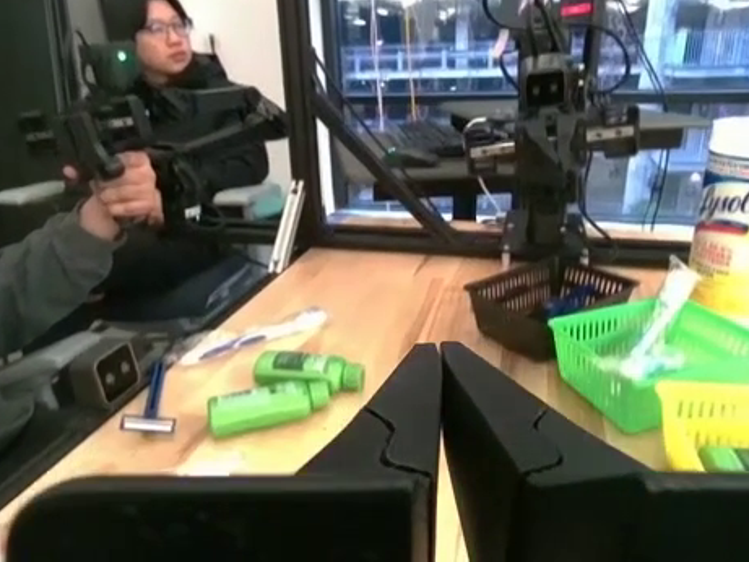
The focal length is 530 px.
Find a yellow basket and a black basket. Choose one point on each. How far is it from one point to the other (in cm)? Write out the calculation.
Yellow basket: at (740, 416), depth: about 37.8 cm
Black basket: at (538, 285), depth: about 63.5 cm
Gap in the image plane: about 11.7 cm
Depth gap = 63.5 - 37.8 = 25.7 cm
Straight-line distance = sqrt(gap in the image plane^2 + depth gap^2) = sqrt(11.7^2 + 25.7^2) = 28.2 cm
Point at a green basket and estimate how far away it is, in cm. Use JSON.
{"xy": [727, 350], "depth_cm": 47.0}
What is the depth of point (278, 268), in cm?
77.9
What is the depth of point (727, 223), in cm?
54.7
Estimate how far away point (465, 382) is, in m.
0.083
